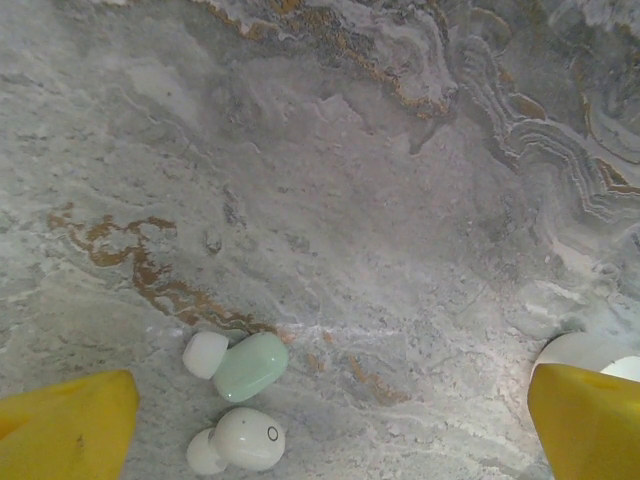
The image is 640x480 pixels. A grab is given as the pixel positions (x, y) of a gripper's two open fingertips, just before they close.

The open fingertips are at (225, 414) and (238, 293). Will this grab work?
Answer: No

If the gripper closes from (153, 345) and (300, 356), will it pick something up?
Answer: Yes

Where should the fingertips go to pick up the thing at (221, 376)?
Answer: [[152, 375], [307, 339]]

